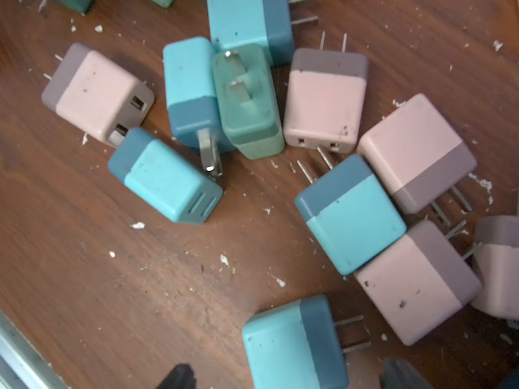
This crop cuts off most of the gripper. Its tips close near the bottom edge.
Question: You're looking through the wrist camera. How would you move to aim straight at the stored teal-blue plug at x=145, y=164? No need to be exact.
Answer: Left by 0.07 meters; up by 0.04 meters

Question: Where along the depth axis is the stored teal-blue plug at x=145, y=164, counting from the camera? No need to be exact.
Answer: ~0.16 meters

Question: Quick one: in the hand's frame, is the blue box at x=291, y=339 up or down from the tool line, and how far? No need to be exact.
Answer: Down by 0.04 meters

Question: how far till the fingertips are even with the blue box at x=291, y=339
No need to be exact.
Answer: ~0.05 meters

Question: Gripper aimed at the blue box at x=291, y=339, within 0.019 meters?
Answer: No

